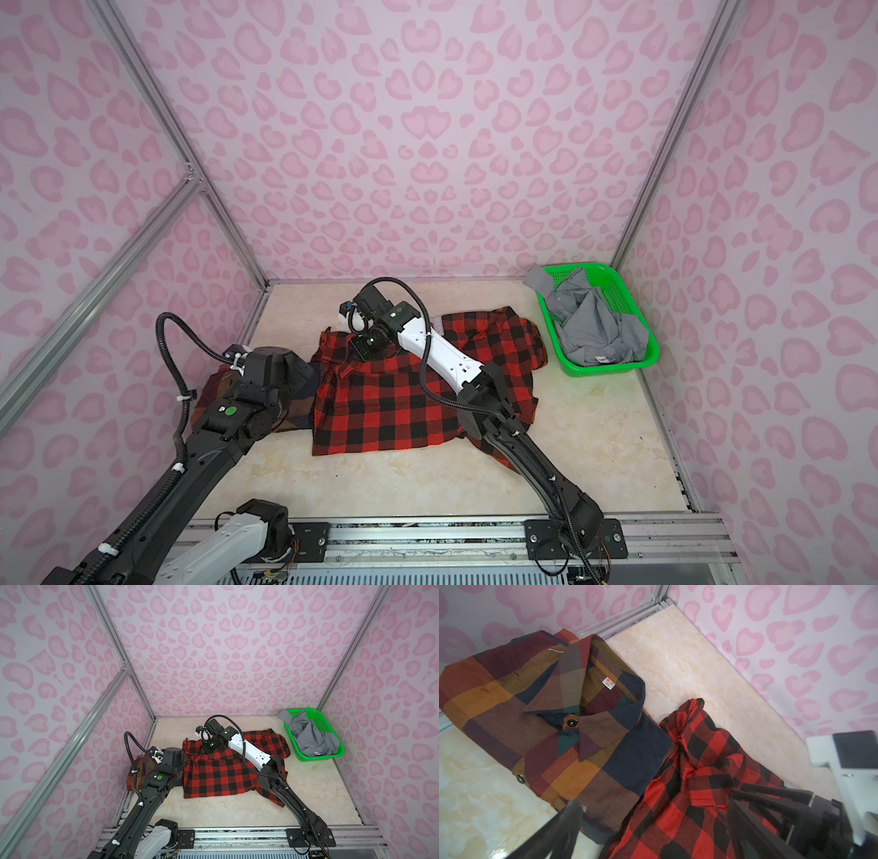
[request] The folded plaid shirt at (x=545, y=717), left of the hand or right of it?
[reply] left
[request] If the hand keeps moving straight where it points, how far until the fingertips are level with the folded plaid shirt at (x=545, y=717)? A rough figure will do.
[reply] 5 in
